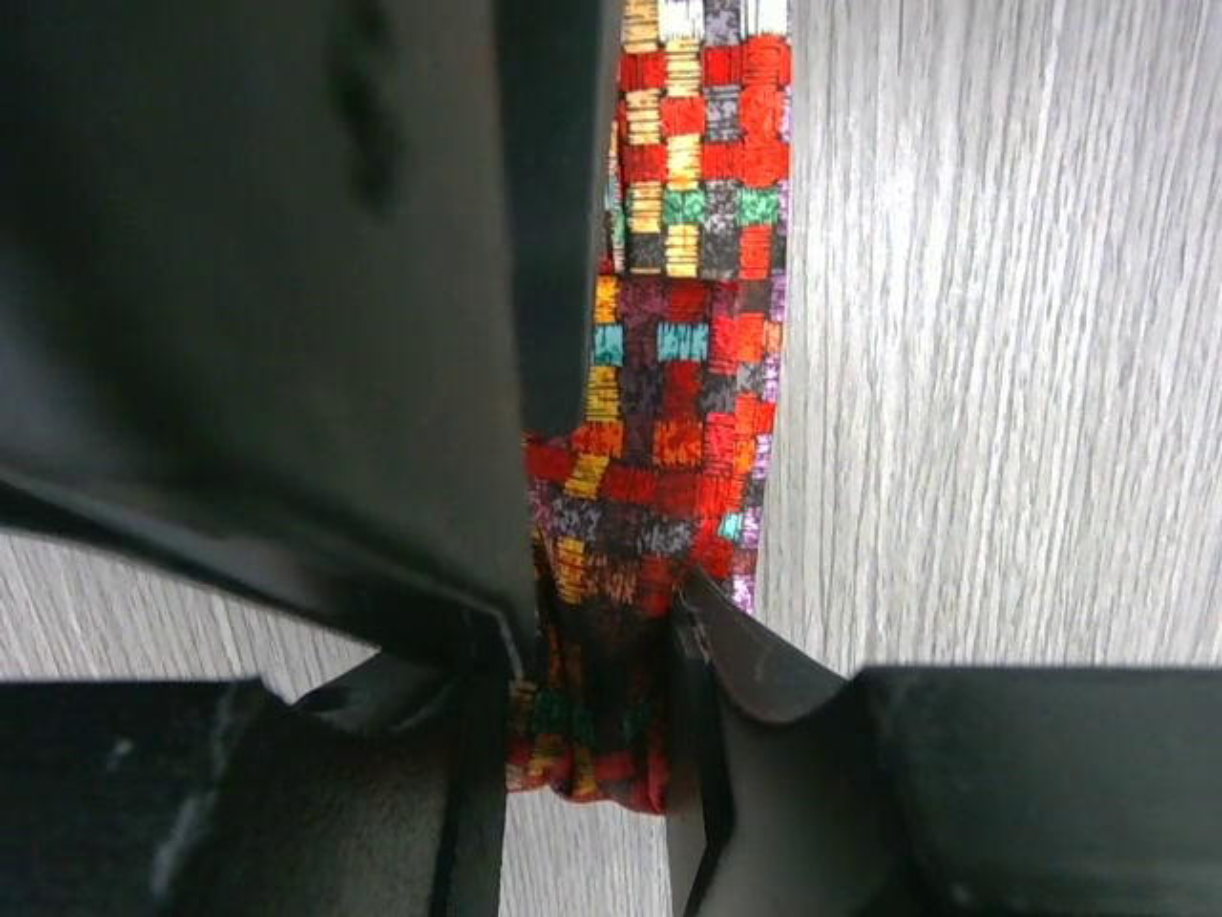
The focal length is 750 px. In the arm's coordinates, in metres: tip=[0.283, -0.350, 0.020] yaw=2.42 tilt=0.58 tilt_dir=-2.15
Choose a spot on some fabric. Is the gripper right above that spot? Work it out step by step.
Fabric: pixel (652, 491)
Going straight down, the gripper lands at: (595, 554)
Error right in the picture: about 0.012 m
Error up in the picture: about 0.025 m
Picture right, in the arm's axes = (cos(yaw), sin(yaw)) = (cos(2.42), sin(2.42)) = (-0.751, 0.661)
Picture up, in the arm's axes = (-sin(yaw), cos(yaw)) = (-0.661, -0.751)
Move = error right * picture right + error up * picture up = 0.012 * (-0.751, 0.661) + 0.025 * (-0.661, -0.751) = (-0.026, -0.011) m
New position = tip + move = (0.283, -0.350) + (-0.026, -0.011) = (0.257, -0.361) m
Length of the move = sqrt((-0.026)^2 + (-0.011)^2) = 0.028 m
Lined up (within 0.02 m)? 0.028 >= 0.02, so no
